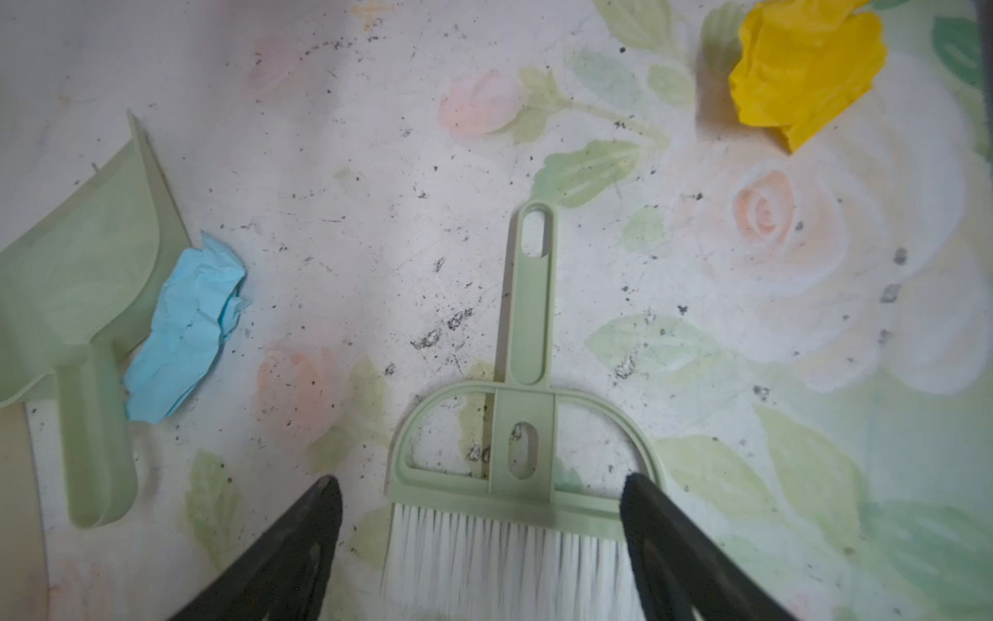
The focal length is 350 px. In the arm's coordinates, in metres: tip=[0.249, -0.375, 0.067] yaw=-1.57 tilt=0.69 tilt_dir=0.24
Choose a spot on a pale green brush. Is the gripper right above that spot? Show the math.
Pale green brush: pixel (477, 555)
Going straight down, the gripper lands at: (506, 456)
Offset right in the image ≈ -0.013 m
Offset up in the image ≈ -0.036 m
Image right, in the arm's axes = (cos(yaw), sin(yaw)) = (cos(-1.57), sin(-1.57)) = (0.001, -1.000)
Image up, in the arm's axes = (-sin(yaw), cos(yaw)) = (1.000, 0.001)
Move = offset right * image right + offset up * image up = -0.013 * (0.001, -1.000) + (-0.036) * (1.000, 0.001) = (-0.036, 0.013) m
New position = tip + move = (0.249, -0.375) + (-0.036, 0.013) = (0.213, -0.362) m
Length of the move = sqrt((-0.036)^2 + 0.013^2) = 0.038 m
Lined up (within 0.02 m)? 0.038 >= 0.02, so no
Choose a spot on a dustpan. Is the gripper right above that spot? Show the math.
Dustpan: pixel (84, 272)
Going straight down, the gripper lands at: (506, 456)
Offset right in the image ≈ -0.241 m
Offset up in the image ≈ 0.086 m
Image right, in the arm's axes = (cos(yaw), sin(yaw)) = (cos(-1.57), sin(-1.57)) = (0.001, -1.000)
Image up, in the arm's axes = (-sin(yaw), cos(yaw)) = (1.000, 0.001)
Move = offset right * image right + offset up * image up = -0.241 * (0.001, -1.000) + 0.086 * (1.000, 0.001) = (0.086, 0.241) m
New position = tip + move = (0.249, -0.375) + (0.086, 0.241) = (0.335, -0.134) m
Length of the move = sqrt(0.086^2 + 0.241^2) = 0.256 m
Lined up (within 0.02 m)? 0.256 >= 0.02, so no
